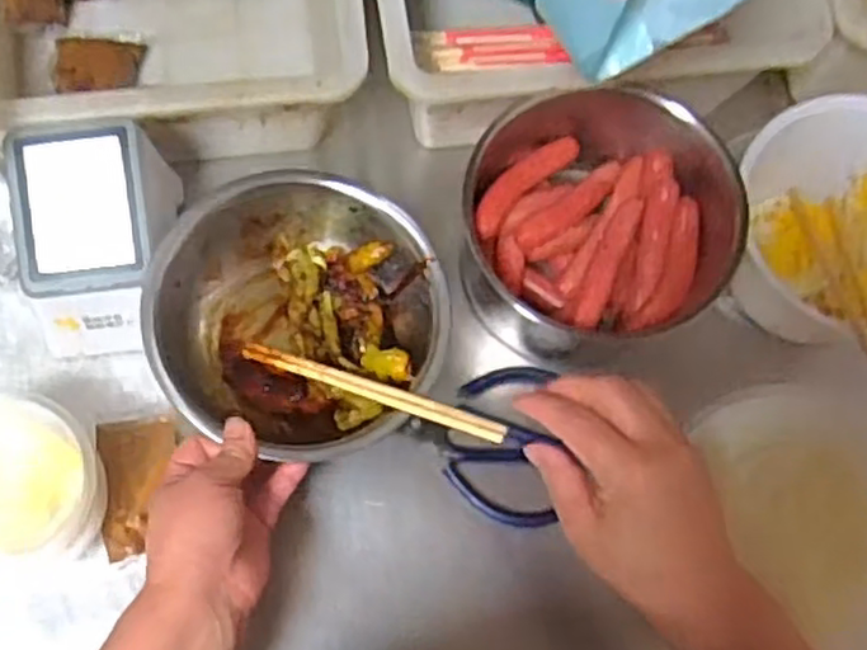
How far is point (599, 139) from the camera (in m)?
0.532
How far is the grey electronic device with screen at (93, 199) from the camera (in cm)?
56.8
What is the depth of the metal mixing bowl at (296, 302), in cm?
56.4
